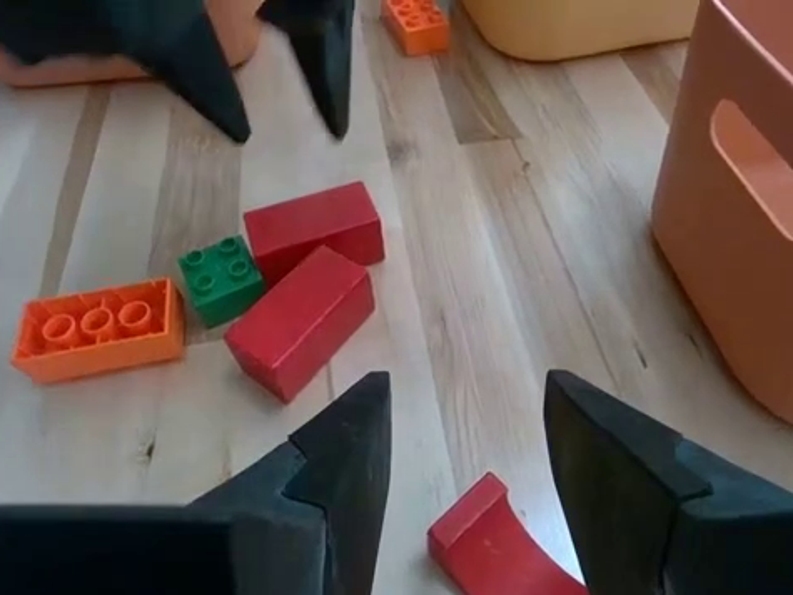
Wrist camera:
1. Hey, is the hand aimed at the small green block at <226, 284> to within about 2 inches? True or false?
false
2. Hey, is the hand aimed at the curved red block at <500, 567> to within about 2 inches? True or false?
false
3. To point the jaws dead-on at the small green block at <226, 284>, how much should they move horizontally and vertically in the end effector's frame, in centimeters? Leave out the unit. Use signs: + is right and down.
(-9.5, 2.2)
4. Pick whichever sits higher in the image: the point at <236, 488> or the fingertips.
the fingertips
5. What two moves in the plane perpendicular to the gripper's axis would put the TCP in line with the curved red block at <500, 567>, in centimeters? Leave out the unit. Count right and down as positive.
(2.0, 9.2)
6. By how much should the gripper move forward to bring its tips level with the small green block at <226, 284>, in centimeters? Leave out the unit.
13.7
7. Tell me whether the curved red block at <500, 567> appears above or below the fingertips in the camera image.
below
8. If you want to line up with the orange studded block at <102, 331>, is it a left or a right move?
left
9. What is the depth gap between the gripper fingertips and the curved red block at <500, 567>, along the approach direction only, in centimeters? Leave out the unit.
4.5
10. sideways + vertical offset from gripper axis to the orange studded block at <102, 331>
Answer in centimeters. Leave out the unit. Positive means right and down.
(-14.2, 3.5)
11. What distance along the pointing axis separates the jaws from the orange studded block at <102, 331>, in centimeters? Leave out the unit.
11.4
